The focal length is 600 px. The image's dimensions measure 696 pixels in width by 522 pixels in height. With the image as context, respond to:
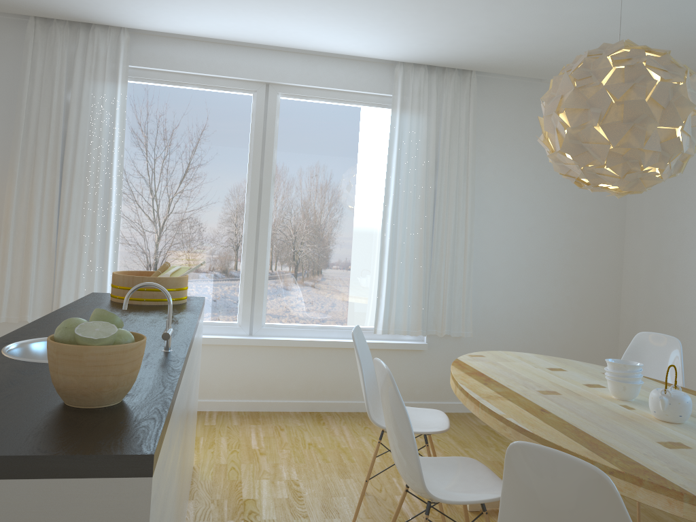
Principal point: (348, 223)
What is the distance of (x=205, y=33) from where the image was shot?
4238 millimetres

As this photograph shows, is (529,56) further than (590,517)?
Yes

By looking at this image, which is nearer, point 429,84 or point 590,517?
point 590,517

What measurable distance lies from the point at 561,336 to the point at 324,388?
2007 millimetres

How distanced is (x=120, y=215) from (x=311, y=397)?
76.4 inches

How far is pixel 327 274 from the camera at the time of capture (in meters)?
4.68

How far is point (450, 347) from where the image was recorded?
4.77 metres

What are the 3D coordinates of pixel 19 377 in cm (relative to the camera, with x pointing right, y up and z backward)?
(-81, -38, -149)

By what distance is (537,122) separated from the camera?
4936mm

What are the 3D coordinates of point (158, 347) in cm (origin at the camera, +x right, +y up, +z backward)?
(-62, -40, -195)

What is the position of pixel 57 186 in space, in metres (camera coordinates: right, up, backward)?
(-2.00, 0.25, -4.13)

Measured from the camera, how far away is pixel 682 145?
7.50 feet

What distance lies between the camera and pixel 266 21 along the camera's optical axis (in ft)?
12.8

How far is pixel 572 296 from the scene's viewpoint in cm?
498

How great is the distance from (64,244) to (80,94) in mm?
1045

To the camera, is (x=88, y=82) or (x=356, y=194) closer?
(x=88, y=82)

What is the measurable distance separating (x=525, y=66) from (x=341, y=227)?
185 centimetres

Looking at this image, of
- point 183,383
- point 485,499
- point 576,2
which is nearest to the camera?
point 183,383

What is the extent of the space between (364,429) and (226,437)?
0.96 metres

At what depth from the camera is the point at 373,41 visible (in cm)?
417

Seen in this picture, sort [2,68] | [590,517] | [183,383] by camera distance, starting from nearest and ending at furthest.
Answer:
1. [590,517]
2. [183,383]
3. [2,68]

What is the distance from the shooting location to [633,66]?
2.25 meters

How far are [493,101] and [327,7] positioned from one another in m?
1.83
